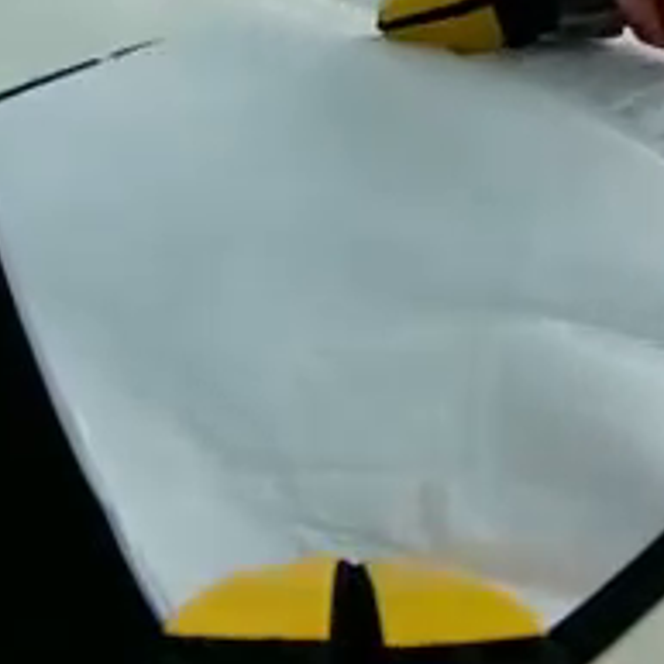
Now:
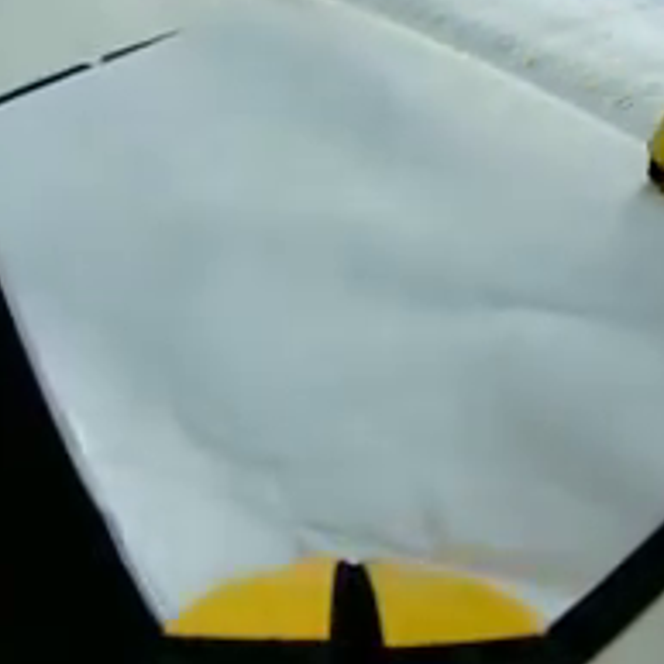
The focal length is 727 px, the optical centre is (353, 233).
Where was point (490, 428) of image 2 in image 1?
[494, 429]
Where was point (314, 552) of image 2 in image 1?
[315, 550]
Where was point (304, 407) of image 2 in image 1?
[308, 405]
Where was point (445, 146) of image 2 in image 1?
[454, 149]
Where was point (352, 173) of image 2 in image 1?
[361, 174]
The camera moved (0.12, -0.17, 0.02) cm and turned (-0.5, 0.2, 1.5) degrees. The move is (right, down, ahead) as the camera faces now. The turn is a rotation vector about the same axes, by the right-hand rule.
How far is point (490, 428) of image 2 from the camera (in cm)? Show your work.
Same point in image 1: (494, 429)
Lens distortion: too large to triangulate
Estimated depth: about 14.2 cm
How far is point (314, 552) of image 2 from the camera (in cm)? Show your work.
Same point in image 1: (315, 550)
Lens distortion: too large to triangulate
Estimated depth: about 12.4 cm
